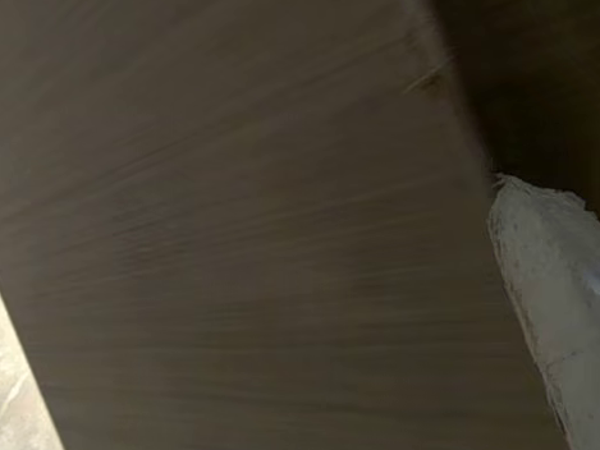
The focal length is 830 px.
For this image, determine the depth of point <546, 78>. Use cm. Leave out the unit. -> 14.2
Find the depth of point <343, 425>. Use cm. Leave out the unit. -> 20.8
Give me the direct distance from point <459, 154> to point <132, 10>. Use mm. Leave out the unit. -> 98
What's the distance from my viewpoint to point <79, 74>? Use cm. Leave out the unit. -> 23.8
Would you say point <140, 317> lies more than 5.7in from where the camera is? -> yes
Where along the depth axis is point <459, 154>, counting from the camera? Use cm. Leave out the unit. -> 15.7
